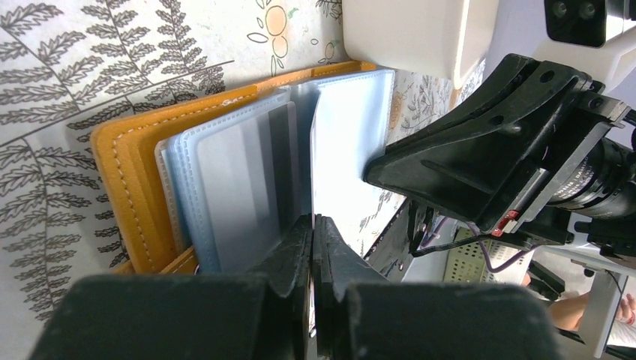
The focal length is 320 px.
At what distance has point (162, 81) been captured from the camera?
95 mm

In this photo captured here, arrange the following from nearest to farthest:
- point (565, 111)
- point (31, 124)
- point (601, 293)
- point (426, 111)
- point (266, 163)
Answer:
point (31, 124)
point (266, 163)
point (565, 111)
point (426, 111)
point (601, 293)

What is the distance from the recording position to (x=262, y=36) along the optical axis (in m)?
0.12

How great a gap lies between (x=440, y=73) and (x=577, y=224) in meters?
0.31

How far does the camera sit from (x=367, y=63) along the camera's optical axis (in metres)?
0.17

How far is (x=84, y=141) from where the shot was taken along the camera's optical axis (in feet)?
0.27

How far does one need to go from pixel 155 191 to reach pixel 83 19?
4.5 centimetres

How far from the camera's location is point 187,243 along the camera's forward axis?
102mm

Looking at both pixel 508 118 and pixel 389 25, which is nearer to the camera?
pixel 389 25

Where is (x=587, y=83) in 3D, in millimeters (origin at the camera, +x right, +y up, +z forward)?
(143, 53, 170)

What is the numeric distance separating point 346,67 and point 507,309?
0.523ft

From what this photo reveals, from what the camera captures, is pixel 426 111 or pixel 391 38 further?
pixel 426 111

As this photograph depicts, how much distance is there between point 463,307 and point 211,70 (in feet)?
0.35

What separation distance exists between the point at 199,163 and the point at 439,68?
0.357ft

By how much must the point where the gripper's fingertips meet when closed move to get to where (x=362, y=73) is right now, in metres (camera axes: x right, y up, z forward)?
(0.023, 0.073, 0.008)

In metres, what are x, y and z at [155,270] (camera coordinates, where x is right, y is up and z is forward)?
(-0.050, -0.026, 0.097)

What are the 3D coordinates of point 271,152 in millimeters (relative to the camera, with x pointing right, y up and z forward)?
(-19, 12, 126)

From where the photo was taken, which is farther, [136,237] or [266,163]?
[266,163]

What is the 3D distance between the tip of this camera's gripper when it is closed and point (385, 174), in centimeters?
6.9

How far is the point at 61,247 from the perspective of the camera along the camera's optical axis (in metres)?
0.08

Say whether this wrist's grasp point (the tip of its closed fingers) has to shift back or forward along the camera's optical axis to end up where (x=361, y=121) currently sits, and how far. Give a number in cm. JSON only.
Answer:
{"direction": "forward", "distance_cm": 2.3}

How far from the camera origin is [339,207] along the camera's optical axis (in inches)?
7.81

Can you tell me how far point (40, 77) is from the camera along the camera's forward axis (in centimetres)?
7.2

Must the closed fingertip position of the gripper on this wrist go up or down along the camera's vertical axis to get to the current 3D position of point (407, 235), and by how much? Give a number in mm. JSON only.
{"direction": "down", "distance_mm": 43}

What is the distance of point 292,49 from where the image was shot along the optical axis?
0.14m

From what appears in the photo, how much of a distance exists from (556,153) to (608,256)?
0.502 feet

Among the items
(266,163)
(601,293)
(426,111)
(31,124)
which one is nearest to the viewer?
(31,124)
